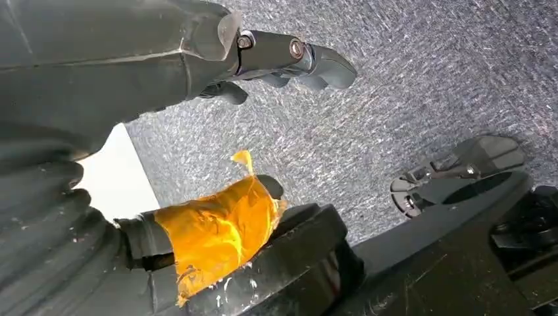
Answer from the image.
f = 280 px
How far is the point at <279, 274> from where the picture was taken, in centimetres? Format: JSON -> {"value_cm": 10.7}
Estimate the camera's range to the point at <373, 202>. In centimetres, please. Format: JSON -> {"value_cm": 69.3}
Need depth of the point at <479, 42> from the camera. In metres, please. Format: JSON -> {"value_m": 0.495}
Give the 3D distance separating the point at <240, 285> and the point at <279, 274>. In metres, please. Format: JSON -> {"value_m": 0.015}
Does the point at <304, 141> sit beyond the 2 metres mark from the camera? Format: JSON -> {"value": false}
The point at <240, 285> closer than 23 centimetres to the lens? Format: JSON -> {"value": true}
